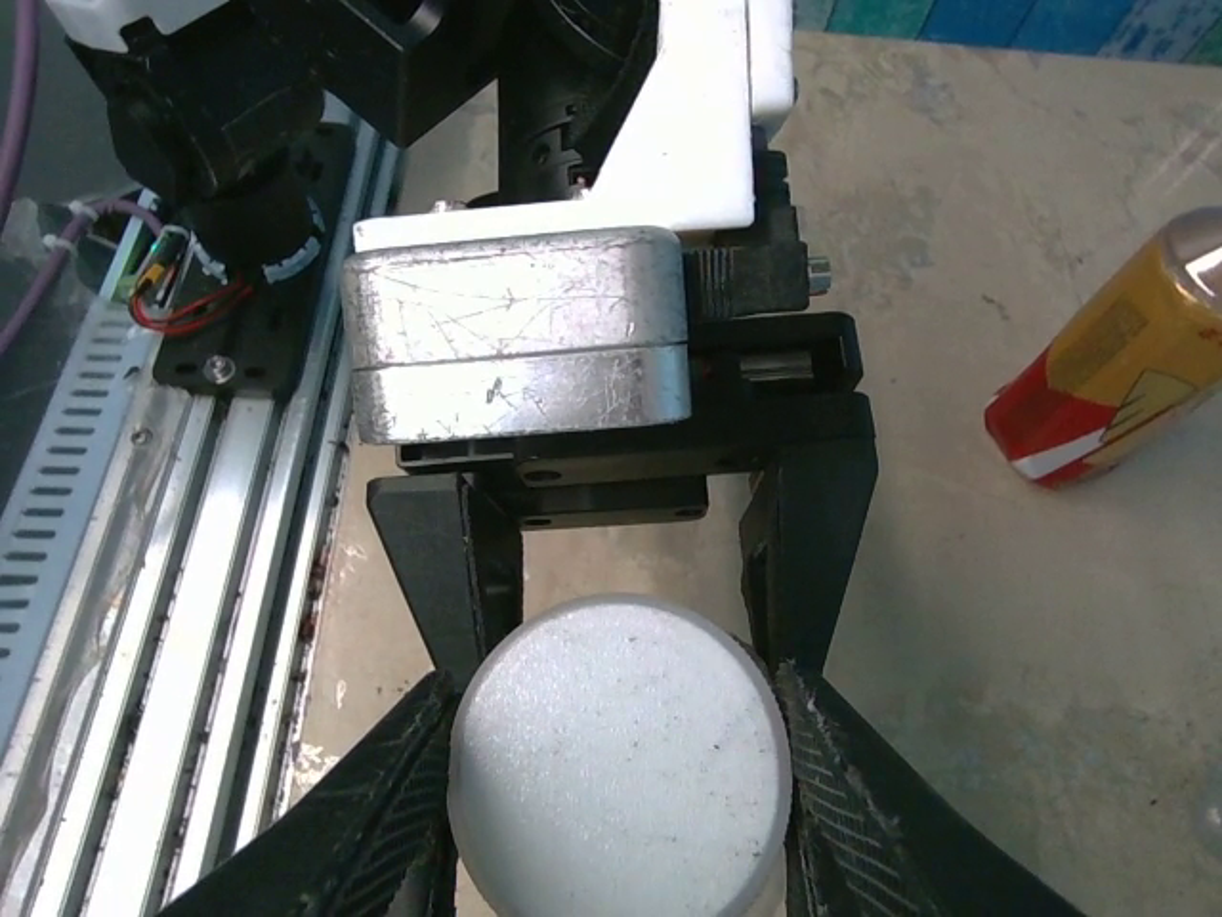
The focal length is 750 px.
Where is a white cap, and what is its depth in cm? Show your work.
Position in the image: (621, 734)
Edge pixels: (451, 756), (789, 756)
Apparent span = 789 − 451 = 338 px
Real span ≈ 3.8 cm
Depth = focal length × real span ÷ apparent span = 750 × 3.8 ÷ 338 = 8.4 cm
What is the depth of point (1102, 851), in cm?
32.1
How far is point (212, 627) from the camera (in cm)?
33.4
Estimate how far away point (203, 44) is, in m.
0.293
